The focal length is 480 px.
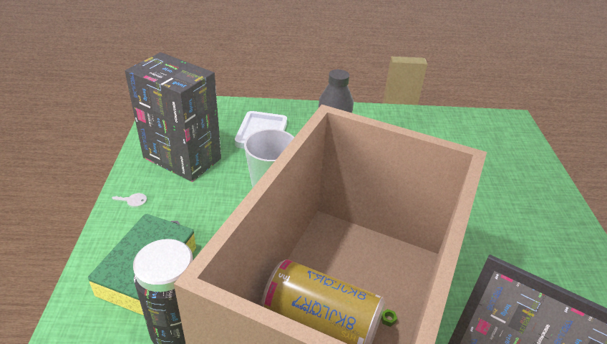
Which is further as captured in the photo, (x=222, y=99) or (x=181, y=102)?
(x=222, y=99)

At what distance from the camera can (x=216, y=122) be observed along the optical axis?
0.720m

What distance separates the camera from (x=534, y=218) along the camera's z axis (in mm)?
702

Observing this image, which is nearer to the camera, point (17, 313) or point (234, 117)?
point (234, 117)

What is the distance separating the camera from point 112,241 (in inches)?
24.80

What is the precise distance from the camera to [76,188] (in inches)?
78.89

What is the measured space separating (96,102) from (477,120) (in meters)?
2.146

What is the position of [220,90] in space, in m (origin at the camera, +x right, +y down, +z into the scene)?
(-0.458, -0.447, 2.650)

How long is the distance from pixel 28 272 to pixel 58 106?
42.45 inches

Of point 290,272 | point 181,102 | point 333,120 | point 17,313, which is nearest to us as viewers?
point 290,272

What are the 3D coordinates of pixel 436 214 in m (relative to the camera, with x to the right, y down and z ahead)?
(0.166, 0.053, 0.600)

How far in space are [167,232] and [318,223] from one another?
0.203 m

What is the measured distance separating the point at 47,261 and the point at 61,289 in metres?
1.314

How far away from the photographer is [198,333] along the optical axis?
1.362ft

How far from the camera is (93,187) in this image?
6.613 feet

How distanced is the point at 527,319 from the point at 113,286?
420 millimetres

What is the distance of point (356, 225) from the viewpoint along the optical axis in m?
0.670

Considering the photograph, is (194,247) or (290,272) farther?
(194,247)

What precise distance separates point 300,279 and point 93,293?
9.92 inches

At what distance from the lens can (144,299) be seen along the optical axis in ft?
1.512

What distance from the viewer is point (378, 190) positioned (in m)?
0.618

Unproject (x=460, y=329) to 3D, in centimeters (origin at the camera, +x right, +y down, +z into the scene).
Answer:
(14.0, 14.0, 42.8)

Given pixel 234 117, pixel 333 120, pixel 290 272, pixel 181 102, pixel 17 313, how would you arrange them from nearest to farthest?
pixel 290 272, pixel 333 120, pixel 181 102, pixel 234 117, pixel 17 313
